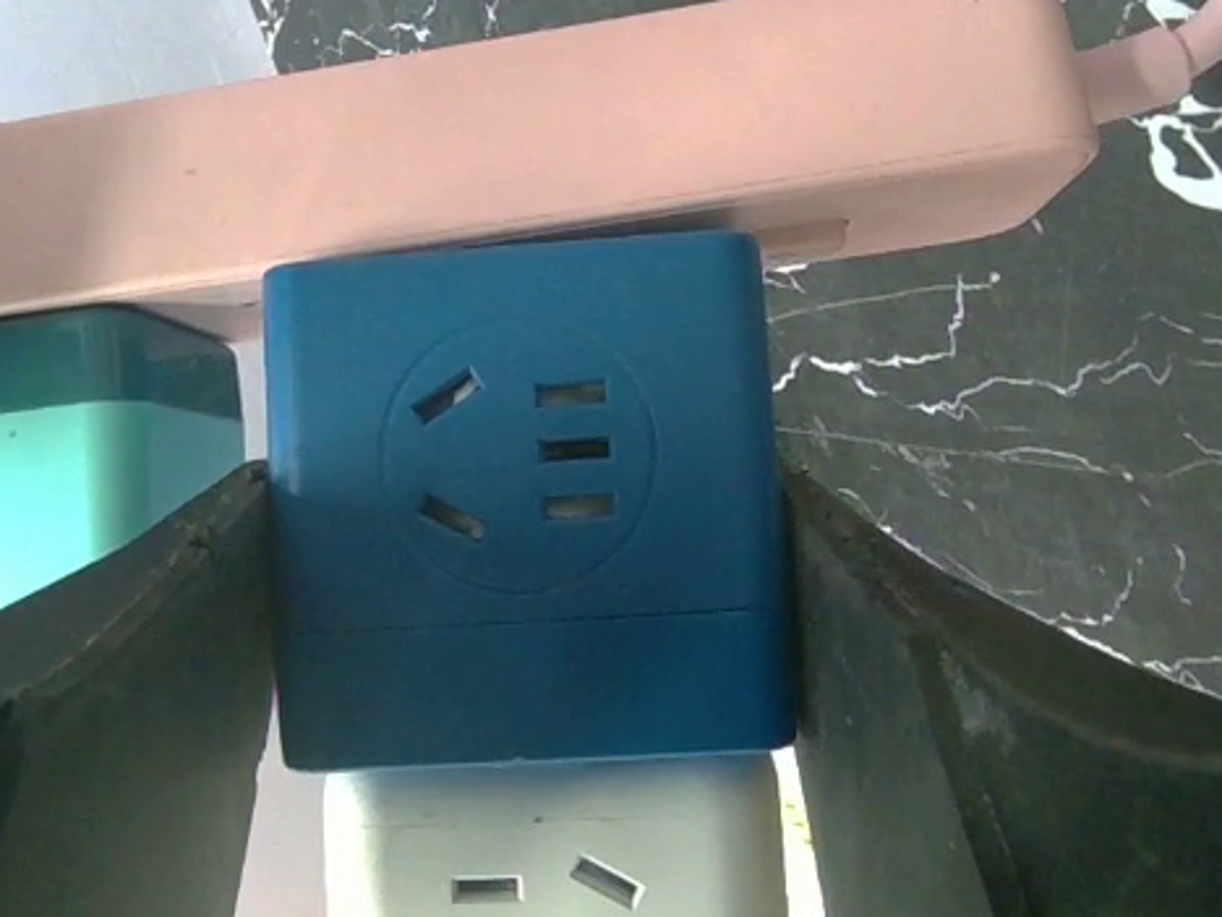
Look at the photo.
Which way must the slim pink bar seen at (847,116) move to be centred horizontally in the photo, right or left? -> Left.
With the blue cube plug seen at (531,565) as the fixed target, is the slim pink bar seen at (847,116) moved down or up in the image? -> Down.
Is the blue cube plug seen at (531,565) wider than 120 millimeters across? Yes or no? -> No.
Which horizontal direction in the frame leads the blue cube plug seen at (531,565) to the slim pink bar seen at (847,116)? -> Right.
